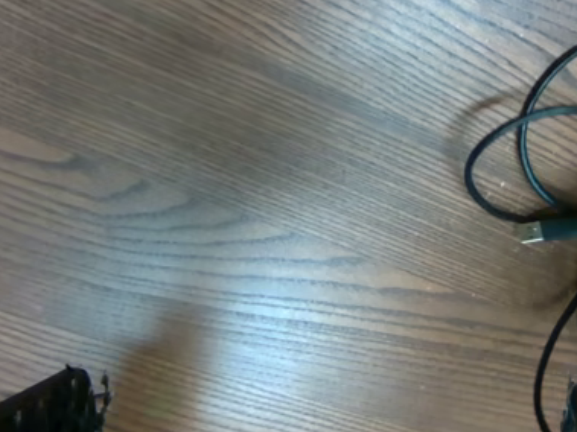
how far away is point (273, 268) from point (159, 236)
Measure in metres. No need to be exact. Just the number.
0.07
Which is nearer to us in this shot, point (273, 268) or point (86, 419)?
point (86, 419)
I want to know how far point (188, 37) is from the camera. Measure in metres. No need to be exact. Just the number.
0.27
